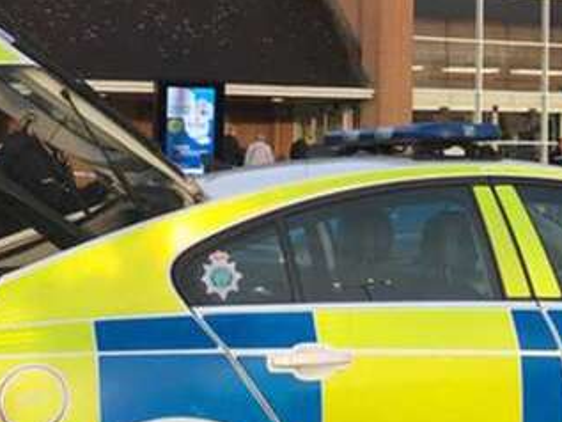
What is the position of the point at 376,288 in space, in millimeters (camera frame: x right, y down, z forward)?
(287, 232, 3921)

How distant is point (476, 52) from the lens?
96.4 feet

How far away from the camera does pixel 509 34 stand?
97.8 feet

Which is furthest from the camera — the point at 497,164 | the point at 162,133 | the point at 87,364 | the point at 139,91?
the point at 139,91

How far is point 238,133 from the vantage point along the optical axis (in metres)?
30.5

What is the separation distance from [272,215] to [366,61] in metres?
25.4

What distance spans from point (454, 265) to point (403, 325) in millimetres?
321

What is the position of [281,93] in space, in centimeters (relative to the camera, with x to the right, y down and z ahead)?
(0, -252, 2806)

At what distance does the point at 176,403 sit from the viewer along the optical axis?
3.57m

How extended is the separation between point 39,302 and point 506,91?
27.1m

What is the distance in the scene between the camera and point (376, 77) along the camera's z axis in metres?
28.6

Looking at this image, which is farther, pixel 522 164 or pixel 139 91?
pixel 139 91

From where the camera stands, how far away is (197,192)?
4.09 metres

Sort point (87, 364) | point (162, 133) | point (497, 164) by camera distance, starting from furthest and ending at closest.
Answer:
point (162, 133) > point (497, 164) > point (87, 364)

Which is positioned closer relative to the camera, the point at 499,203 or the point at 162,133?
the point at 499,203

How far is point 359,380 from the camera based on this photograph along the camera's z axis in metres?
3.70

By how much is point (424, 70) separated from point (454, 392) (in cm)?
2598

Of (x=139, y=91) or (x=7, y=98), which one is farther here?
(x=139, y=91)

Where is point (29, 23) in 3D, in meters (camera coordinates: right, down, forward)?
(-5.21, -3.91, 27.99)

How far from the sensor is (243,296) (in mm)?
3796

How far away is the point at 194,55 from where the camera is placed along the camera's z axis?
92.9ft

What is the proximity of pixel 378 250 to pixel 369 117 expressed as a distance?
2508 cm

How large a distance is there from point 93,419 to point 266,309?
0.58 m
